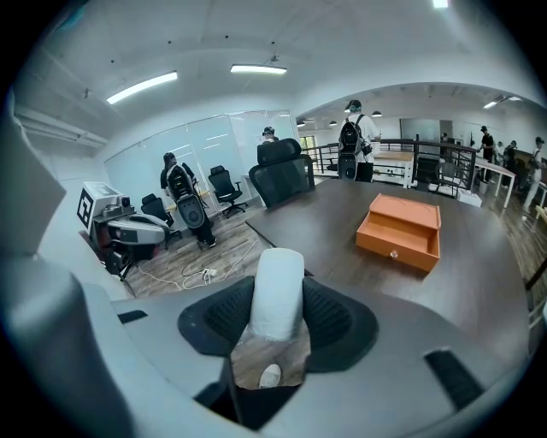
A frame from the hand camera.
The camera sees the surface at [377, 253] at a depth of 12.8 inches.
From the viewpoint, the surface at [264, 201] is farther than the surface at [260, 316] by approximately 34.6 inches.
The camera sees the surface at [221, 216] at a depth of 122.1 inches.
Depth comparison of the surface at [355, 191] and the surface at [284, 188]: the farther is the surface at [284, 188].
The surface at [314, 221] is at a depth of 22.2 inches.
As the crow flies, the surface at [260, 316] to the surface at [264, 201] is 35.5 inches.
